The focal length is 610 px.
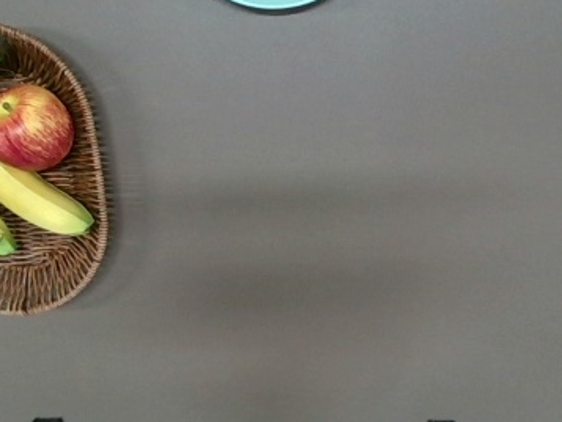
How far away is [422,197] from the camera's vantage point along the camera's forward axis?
1.925 feet

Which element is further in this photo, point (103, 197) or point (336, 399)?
point (336, 399)

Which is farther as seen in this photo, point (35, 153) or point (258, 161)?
point (258, 161)

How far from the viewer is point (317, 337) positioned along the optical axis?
632 millimetres

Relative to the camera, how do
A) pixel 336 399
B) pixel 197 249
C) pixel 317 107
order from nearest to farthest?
pixel 317 107 → pixel 197 249 → pixel 336 399

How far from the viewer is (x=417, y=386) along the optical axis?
64.2 cm

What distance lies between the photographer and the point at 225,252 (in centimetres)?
61.1

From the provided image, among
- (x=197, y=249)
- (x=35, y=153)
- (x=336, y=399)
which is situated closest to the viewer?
(x=35, y=153)

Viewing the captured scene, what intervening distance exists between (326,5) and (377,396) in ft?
1.308

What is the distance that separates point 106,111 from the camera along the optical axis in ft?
1.893

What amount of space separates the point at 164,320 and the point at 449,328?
29.3cm

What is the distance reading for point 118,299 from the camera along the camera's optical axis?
0.630m

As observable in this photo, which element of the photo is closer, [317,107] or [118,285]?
[317,107]

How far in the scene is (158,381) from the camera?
25.77 inches

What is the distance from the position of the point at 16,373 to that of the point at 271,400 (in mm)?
277

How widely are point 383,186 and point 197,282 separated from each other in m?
0.209

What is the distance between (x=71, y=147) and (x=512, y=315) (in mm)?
463

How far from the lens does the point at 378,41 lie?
549 millimetres

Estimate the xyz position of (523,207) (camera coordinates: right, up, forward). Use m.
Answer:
(0.234, 0.004, 0.585)

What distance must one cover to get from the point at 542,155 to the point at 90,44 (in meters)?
0.434

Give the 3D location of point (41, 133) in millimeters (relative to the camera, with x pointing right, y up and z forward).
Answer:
(-205, 67, 523)

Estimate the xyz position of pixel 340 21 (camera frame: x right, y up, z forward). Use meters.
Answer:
(0.054, 0.171, 0.546)

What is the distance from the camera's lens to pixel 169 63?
1.845 ft
